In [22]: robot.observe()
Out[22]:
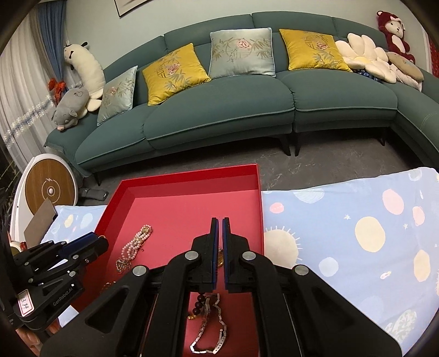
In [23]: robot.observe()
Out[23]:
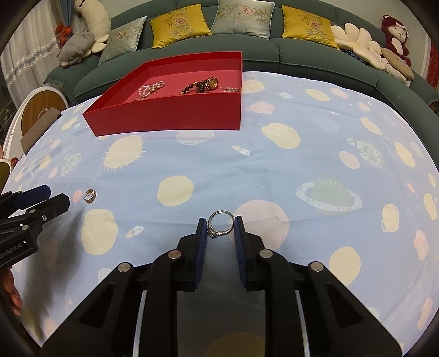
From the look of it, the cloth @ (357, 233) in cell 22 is 15.1 cm from the camera.
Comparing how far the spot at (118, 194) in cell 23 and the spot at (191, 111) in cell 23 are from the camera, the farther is the spot at (191, 111) in cell 23.
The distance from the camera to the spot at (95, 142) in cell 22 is 83.8 cm.
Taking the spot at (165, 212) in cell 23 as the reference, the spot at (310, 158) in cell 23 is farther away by 2.3 cm.
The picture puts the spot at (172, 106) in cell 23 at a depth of 17.5 cm.
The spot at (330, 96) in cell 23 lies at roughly 25.2 cm from the camera.
